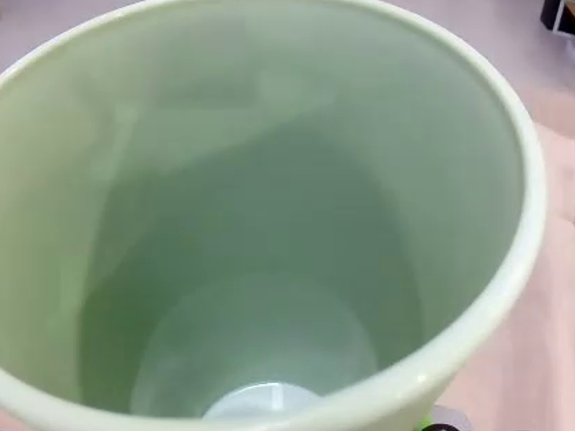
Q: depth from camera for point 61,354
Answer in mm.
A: 99 mm.
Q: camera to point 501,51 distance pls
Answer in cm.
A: 229.0 cm.
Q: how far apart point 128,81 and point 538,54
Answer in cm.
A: 272.4 cm.
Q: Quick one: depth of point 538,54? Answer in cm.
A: 232.0 cm.
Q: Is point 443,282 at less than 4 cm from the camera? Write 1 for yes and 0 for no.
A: 0
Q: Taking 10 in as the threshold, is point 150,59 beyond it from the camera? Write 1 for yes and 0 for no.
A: 0
